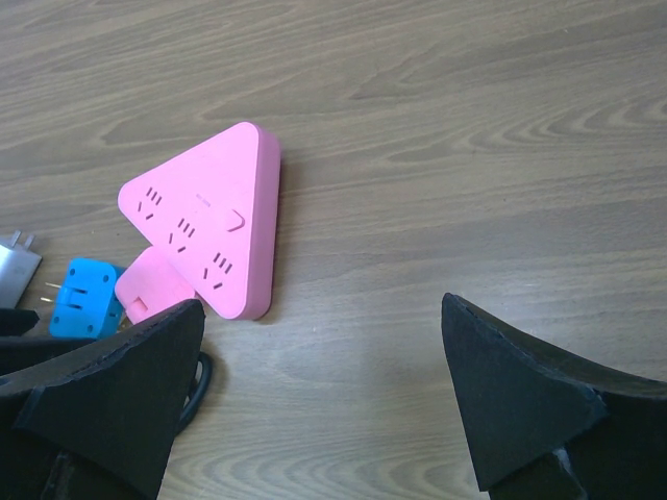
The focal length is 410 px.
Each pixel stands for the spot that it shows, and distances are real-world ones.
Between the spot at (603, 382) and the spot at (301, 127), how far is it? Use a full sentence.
Between the spot at (301, 127) and the spot at (603, 382), the distance is 293 millimetres.
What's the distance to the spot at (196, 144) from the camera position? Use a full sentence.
Judging by eye, the spot at (196, 144) is 351 millimetres from the camera.
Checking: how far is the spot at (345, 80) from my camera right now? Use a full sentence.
The range from the camera to the spot at (345, 80) is 327 millimetres.
